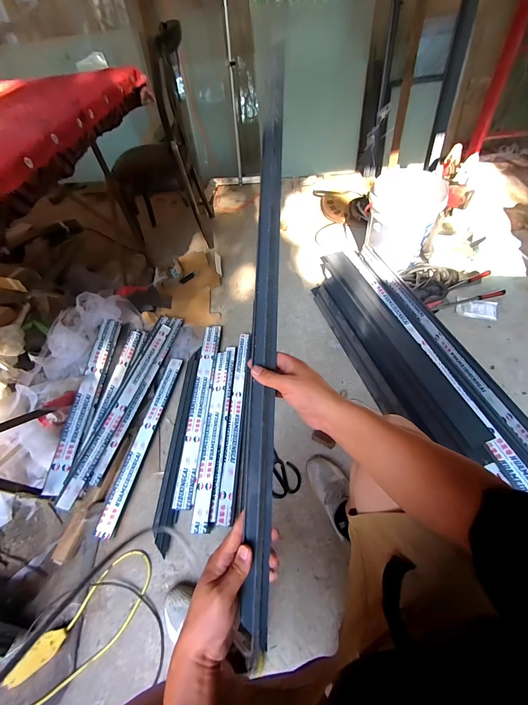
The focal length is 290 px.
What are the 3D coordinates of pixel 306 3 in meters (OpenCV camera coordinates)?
(0.252, -2.091, 1.724)

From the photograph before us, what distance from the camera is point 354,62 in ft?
6.050

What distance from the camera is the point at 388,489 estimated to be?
397 millimetres

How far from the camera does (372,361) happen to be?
1.097 meters

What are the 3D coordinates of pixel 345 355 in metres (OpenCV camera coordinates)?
(0.338, 0.011, 1.192)

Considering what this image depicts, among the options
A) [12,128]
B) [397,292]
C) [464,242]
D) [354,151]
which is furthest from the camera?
[354,151]

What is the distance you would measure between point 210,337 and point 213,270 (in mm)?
483

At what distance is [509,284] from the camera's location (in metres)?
1.373

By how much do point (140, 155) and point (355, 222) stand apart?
1192 millimetres

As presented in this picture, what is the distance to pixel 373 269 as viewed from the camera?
1372 millimetres

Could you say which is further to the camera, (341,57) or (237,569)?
(341,57)

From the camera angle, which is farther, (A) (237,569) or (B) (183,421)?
(B) (183,421)

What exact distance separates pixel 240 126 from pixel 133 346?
1.921 m

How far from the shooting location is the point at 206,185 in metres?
2.265

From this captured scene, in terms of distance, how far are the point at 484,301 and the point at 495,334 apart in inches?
7.62

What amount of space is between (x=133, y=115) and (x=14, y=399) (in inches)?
79.03

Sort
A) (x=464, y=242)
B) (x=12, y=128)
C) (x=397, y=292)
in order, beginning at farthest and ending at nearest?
1. (x=464, y=242)
2. (x=397, y=292)
3. (x=12, y=128)

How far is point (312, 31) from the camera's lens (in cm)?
180.2

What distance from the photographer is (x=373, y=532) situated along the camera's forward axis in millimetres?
478

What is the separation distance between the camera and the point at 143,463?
3.329ft

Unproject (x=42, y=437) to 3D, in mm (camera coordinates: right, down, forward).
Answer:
(-799, 306, 1035)

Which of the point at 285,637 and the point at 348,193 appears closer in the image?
the point at 285,637

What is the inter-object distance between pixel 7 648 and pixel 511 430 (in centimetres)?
160.2
